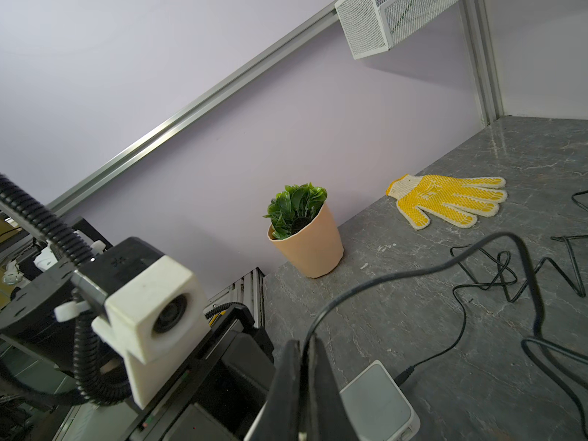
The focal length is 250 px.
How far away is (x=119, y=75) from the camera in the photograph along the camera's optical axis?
0.48 metres

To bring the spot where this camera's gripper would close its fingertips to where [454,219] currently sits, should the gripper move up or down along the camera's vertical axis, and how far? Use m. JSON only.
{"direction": "up", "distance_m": 0.050}

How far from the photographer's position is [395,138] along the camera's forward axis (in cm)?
60.9

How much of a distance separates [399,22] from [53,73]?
2.020 ft

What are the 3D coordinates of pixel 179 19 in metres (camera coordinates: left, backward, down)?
(0.214, -0.458, -0.352)

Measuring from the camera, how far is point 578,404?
0.686ft

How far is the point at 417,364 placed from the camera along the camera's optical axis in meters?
0.29

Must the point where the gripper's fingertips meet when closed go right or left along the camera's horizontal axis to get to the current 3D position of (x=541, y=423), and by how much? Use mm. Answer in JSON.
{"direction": "right", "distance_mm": 214}

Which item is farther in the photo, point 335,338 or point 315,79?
point 315,79

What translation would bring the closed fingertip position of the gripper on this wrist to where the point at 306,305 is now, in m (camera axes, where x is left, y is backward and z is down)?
(-0.024, -0.387, 0.106)

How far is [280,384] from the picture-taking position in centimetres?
7.1

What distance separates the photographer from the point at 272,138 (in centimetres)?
56.7

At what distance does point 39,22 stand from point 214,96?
0.30m

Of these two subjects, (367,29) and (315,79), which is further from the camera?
(315,79)

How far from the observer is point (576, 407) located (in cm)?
20.9

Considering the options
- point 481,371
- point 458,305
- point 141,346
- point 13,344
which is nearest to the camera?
point 141,346

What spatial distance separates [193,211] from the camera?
0.60m

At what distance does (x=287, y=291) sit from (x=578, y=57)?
0.67 m

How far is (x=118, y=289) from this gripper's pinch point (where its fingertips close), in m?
0.08

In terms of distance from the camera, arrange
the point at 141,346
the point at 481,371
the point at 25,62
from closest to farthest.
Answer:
the point at 141,346, the point at 481,371, the point at 25,62

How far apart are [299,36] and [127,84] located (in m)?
0.35

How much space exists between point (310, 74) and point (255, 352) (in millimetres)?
534

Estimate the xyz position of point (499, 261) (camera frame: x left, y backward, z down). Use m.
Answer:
(-0.281, -0.329, 0.052)

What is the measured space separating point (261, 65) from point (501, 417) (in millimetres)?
591

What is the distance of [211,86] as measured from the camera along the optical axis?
503mm

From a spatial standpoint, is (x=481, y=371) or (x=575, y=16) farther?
(x=575, y=16)

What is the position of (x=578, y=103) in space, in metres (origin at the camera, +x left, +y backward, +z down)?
(-0.536, -0.437, -0.206)
